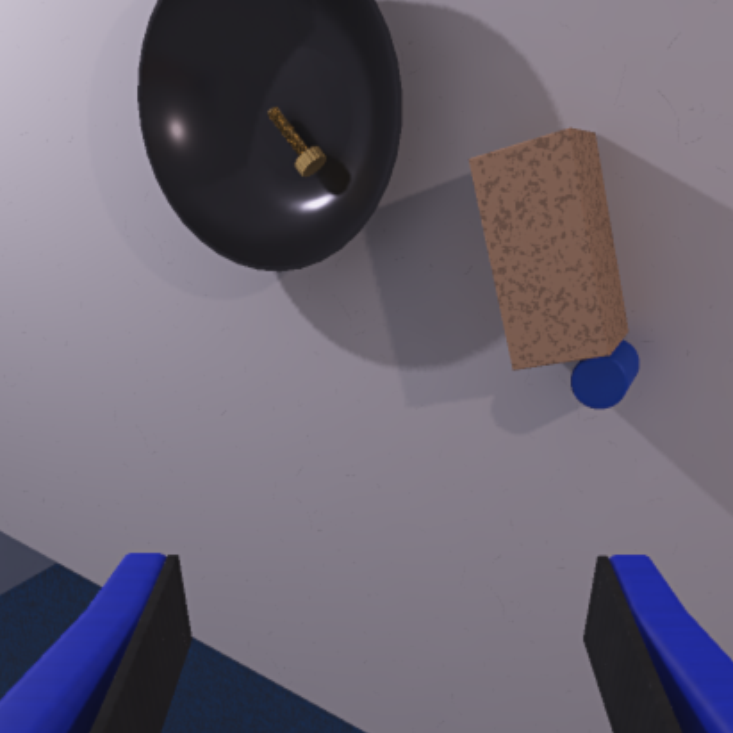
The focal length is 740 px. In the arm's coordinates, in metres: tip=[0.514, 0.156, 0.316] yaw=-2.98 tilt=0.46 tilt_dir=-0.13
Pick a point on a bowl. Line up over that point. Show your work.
Bowl: pixel (250, 65)
Spot straight below the gripper: (633, 313)
Offset right in the image ≈ -0.254 m
Offset up in the image ≈ 0.137 m
Image right, in the arm's axes = (cos(yaw), sin(yaw)) = (cos(-2.98), sin(-2.98)) = (-0.987, -0.161)
Image up, in the arm's axes = (-sin(yaw), cos(yaw)) = (0.161, -0.987)
Move = offset right · image right + offset up · image up = -0.254 · (-0.987, -0.161) + 0.137 · (0.161, -0.987) = (0.273, -0.094) m
Target = tip + move = (0.514, 0.156) + (0.273, -0.094) = (0.787, 0.062) m
Length of the move = √(0.273² + (-0.094)²) = 0.289 m
Lined up before the move (within 0.02 m)? 0.289 ≥ 0.02, so no
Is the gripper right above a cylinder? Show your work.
Cylinder: pixel (605, 377)
Spot straight below the gripper: (633, 313)
Offset right in the image ≈ -0.005 m
Offset up in the image ≈ -0.027 m
Image right, in the arm's axes = (cos(yaw), sin(yaw)) = (cos(-2.98), sin(-2.98)) = (-0.987, -0.161)
Image up, in the arm's axes = (-sin(yaw), cos(yaw)) = (0.161, -0.987)
Move = offset right · image right + offset up · image up = -0.005 · (-0.987, -0.161) + (-0.027) · (0.161, -0.987) = (0.001, 0.027) m
Target = tip + move = (0.514, 0.156) + (0.001, 0.027) = (0.515, 0.183) m
Length of the move = √(0.001² + 0.027²) = 0.027 m
Lined up (within 0.02 m)? 0.027 ≥ 0.02, so no
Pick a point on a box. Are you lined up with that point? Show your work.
Box: pixel (551, 248)
Spot straight below the gripper: (633, 313)
Offset right in the image ≈ -0.036 m
Offset up in the image ≈ 0.040 m
Image right, in the arm's axes = (cos(yaw), sin(yaw)) = (cos(-2.98), sin(-2.98)) = (-0.987, -0.161)
Image up, in the arm's axes = (-sin(yaw), cos(yaw)) = (0.161, -0.987)
Move = offset right · image right + offset up · image up = -0.036 · (-0.987, -0.161) + 0.040 · (0.161, -0.987) = (0.042, -0.034) m
Target = tip + move = (0.514, 0.156) + (0.042, -0.034) = (0.556, 0.122) m
Length of the move = √(0.042² + (-0.034)²) = 0.054 m
Lined up (within 0.02 m)? 0.054 ≥ 0.02, so no
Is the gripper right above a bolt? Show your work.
Bolt: pixel (305, 154)
Spot straight below the gripper: (633, 313)
Offset right in the image ≈ -0.204 m
Offset up in the image ≈ 0.084 m
Image right, in the arm's axes = (cos(yaw), sin(yaw)) = (cos(-2.98), sin(-2.98)) = (-0.987, -0.161)
Image up, in the arm's axes = (-sin(yaw), cos(yaw)) = (0.161, -0.987)
Move = offset right · image right + offset up · image up = -0.204 · (-0.987, -0.161) + 0.084 · (0.161, -0.987) = (0.215, -0.050) m
Target = tip + move = (0.514, 0.156) + (0.215, -0.050) = (0.729, 0.106) m
Length of the move = √(0.215² + (-0.050)²) = 0.221 m
Lined up (within 0.02 m)? 0.221 ≥ 0.02, so no
